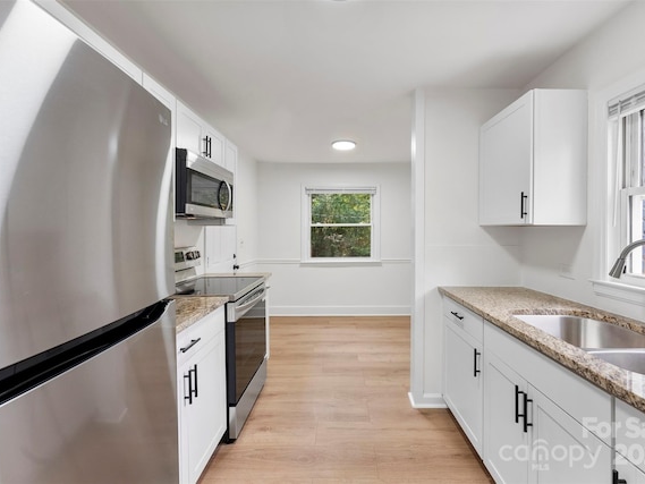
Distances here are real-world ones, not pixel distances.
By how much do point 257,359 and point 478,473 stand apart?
1644mm

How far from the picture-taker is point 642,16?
4.90ft

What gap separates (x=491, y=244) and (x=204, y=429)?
7.42 feet

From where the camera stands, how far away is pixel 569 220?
188 cm

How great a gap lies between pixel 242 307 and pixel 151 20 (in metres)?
1.65

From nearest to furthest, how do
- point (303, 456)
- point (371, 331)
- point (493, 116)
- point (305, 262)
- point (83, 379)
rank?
point (83, 379)
point (303, 456)
point (493, 116)
point (371, 331)
point (305, 262)

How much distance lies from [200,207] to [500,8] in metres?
1.89

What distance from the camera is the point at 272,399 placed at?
107 inches

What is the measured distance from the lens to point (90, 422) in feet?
2.26

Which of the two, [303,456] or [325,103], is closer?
[303,456]

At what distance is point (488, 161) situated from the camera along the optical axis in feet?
7.83

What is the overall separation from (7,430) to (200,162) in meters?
1.74

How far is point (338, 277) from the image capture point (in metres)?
5.44

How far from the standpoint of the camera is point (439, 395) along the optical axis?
2542 mm

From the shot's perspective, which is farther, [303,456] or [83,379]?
[303,456]

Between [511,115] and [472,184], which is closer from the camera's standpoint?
[511,115]

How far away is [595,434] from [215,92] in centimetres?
288

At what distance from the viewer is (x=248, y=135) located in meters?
3.81

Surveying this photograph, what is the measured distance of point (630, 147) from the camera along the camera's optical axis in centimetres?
167

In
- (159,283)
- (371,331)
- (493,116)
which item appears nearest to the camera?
(159,283)

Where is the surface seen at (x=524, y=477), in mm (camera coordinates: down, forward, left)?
(990, 1390, -850)

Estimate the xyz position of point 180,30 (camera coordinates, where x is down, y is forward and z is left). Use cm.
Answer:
(-113, 184, 75)

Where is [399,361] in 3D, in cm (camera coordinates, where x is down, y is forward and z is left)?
(123, 348, -81)
